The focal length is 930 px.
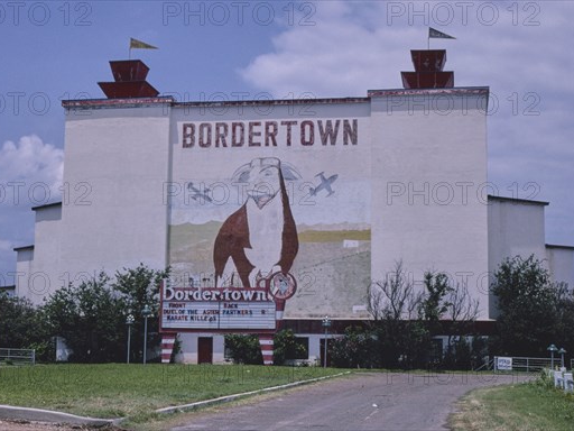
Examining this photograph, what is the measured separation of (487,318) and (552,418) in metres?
34.7

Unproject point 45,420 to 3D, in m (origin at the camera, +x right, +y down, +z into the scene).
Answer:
(-4.79, 4.05, 18.41)

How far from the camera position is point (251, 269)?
5710 cm

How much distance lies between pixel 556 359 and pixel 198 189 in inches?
937

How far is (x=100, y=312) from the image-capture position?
179ft

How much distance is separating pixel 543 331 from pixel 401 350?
861cm

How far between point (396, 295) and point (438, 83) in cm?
1430

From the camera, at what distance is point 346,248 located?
185 feet

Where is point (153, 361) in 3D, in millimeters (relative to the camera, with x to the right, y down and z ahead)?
(-7901, 8628, 54915)

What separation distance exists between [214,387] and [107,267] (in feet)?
103

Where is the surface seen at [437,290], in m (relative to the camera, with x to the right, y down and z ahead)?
(8.71, 4.31, 54.08)

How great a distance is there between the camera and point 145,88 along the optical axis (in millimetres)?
61891

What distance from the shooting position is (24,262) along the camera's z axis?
223 feet

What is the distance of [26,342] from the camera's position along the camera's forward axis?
194 ft

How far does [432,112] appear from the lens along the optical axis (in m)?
56.7

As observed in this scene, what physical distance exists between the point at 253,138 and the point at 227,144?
1734 millimetres

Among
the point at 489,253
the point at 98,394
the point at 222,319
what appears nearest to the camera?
the point at 98,394

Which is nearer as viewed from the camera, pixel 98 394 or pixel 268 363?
pixel 98 394

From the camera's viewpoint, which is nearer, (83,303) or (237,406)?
(237,406)

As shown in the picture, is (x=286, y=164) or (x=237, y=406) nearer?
(x=237, y=406)

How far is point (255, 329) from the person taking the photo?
164 ft

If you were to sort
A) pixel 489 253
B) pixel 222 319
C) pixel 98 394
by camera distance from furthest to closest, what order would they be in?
pixel 489 253 → pixel 222 319 → pixel 98 394

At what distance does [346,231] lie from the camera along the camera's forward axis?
5659 cm
